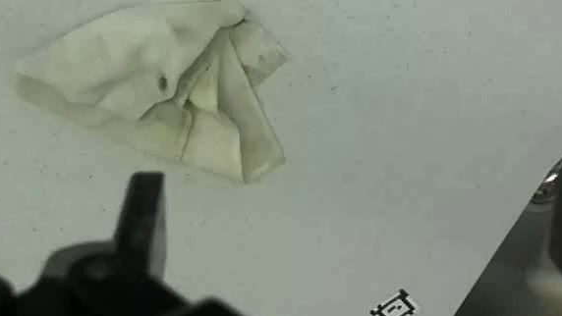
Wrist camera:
Please report how much more distance separates the camera from the spot at pixel (437, 190) than from the spot at pixel (231, 171).
=> 8.9 centimeters.
Please report how much more distance separates the camera from the spot at pixel (195, 287) than from the spot at pixel (153, 119).
=> 10.9 centimeters.
Please report how much more distance separates the camera from the spot at pixel (335, 261) than from the spot at pixel (99, 259).
=> 56.6 centimeters.
How far does the spot at pixel (467, 239) lie from the point of view of this shot?
=> 71.5 centimeters.
What is the true 3D distance from the spot at pixel (231, 171) to the spot at pixel (437, 190)?
=> 20.2 centimeters.
If I drew a straight line from the spot at pixel (153, 119) to the spot at pixel (335, 261), how long would it be?
=> 23.8 centimeters.
